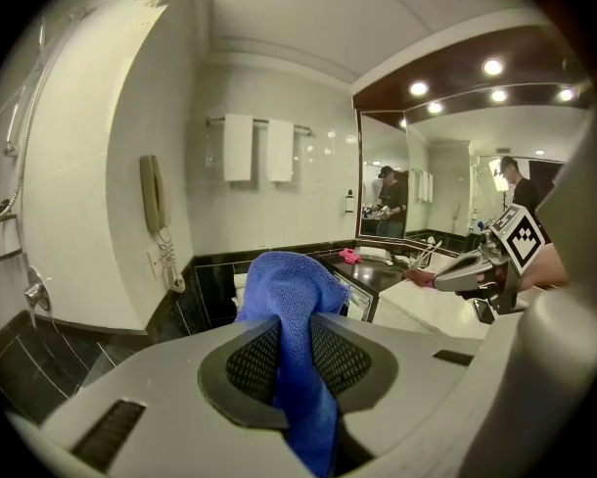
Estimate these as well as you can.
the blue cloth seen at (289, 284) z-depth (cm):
10.1
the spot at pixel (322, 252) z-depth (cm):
108.0
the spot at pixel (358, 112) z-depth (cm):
94.3
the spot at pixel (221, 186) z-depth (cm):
72.5
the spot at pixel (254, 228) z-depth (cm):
85.0
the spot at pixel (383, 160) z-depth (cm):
100.2
